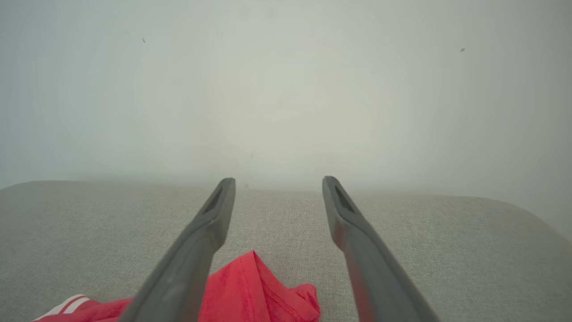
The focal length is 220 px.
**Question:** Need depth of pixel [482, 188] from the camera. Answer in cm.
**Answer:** approximately 47.1 cm

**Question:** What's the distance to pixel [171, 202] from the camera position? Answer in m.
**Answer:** approximately 0.375 m

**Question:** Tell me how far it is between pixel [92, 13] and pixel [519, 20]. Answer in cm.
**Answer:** approximately 75.4 cm

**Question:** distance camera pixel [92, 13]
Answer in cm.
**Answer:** approximately 40.4 cm

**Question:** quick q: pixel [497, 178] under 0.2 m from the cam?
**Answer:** no

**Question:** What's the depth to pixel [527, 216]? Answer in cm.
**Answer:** approximately 30.7 cm

